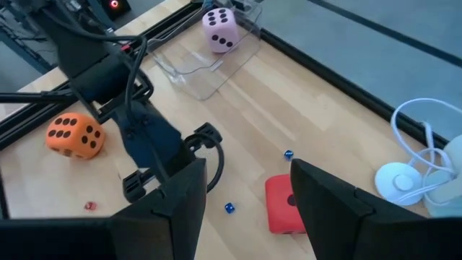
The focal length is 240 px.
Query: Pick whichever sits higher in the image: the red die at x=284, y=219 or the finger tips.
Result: the finger tips
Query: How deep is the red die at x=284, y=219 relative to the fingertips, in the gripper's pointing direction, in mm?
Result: 168 millimeters
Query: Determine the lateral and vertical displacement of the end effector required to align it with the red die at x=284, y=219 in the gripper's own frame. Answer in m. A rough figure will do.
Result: 0.07 meters right, 0.18 meters down
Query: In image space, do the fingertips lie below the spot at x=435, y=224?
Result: no
